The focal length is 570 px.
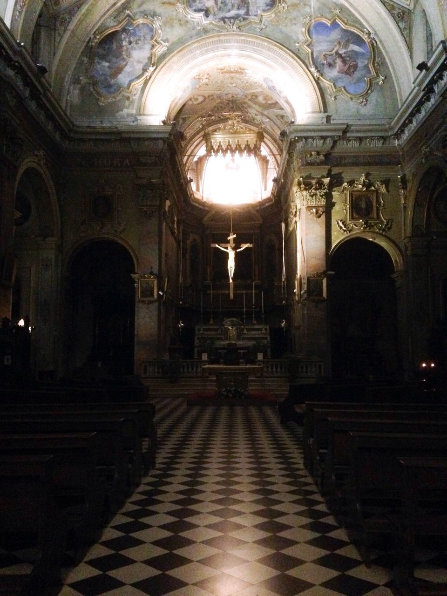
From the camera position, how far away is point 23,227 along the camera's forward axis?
19.5 metres

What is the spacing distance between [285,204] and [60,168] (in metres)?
11.5

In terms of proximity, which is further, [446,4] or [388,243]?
[388,243]

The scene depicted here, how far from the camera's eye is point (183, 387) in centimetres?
1820

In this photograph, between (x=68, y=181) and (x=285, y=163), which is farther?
(x=285, y=163)

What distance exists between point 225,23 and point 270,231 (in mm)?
12843

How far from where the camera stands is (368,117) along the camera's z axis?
21.1 metres

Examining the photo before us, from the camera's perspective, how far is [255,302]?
3061 centimetres

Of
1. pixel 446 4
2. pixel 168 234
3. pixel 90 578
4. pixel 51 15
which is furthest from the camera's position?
pixel 168 234

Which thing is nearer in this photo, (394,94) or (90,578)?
(90,578)

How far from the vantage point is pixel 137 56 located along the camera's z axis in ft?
68.8

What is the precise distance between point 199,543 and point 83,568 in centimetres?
94

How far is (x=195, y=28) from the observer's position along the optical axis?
20969mm

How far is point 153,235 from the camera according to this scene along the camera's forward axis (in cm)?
2095

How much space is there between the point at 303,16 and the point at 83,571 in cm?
2083

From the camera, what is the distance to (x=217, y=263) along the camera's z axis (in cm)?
3175

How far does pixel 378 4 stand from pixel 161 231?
1074 centimetres

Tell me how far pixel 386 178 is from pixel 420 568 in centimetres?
1891

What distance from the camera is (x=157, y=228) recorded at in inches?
829

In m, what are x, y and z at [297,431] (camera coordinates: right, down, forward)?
(1.37, 2.47, 10.51)

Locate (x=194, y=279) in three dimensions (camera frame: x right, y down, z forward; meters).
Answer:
(-1.57, -1.04, 31.28)

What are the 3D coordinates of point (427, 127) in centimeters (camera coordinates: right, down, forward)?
(642, -537, 1797)

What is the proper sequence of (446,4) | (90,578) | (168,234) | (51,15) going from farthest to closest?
(168,234) > (51,15) > (446,4) > (90,578)
